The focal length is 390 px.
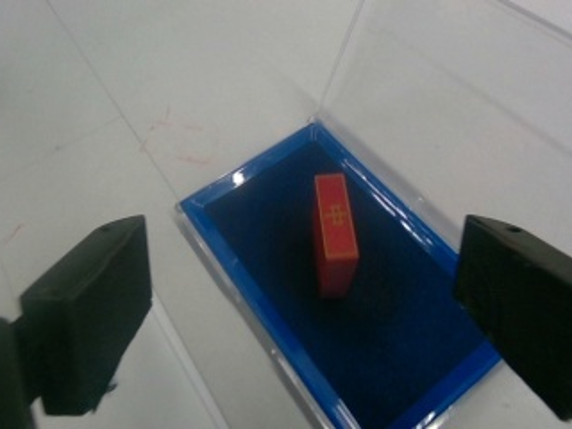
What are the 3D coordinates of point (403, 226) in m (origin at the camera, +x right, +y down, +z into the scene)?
(0.051, 0.005, 0.173)

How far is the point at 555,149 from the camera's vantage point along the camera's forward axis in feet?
0.685

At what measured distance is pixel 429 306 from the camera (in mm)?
156

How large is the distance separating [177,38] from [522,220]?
0.238 metres

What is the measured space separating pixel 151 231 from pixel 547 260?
0.548 ft

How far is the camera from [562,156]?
0.207 metres

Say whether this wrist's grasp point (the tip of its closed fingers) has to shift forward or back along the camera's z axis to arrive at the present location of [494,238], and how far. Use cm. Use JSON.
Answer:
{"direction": "back", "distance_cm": 2.7}

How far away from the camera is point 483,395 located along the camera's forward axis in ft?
0.504

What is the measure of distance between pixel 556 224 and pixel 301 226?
12.2cm

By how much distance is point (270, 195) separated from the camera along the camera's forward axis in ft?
0.600

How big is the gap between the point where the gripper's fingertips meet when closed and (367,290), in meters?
0.060

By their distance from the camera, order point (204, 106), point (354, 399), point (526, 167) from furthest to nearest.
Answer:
1. point (204, 106)
2. point (526, 167)
3. point (354, 399)

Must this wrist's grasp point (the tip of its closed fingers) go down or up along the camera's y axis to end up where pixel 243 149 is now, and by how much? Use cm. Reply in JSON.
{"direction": "up", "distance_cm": 4.3}

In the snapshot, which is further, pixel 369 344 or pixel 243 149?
pixel 243 149

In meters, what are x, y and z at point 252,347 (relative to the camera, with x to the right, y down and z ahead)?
(-0.014, 0.057, 0.164)

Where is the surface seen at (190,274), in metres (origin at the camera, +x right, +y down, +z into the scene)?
(-0.045, 0.028, 0.182)

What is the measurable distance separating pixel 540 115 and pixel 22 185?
0.292 m

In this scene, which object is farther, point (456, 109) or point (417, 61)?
point (417, 61)

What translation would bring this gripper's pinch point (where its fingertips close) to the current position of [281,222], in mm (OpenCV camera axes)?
(-6, -3, 63)

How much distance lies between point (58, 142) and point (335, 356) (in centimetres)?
19.8

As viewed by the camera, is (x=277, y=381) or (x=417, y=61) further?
(x=417, y=61)

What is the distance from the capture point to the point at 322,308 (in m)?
0.156

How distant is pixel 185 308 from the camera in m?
0.174

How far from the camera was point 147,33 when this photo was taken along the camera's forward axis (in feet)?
0.881

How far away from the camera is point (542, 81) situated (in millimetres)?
232

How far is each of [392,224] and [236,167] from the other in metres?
0.088

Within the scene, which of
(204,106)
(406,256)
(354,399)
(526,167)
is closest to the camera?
(354,399)
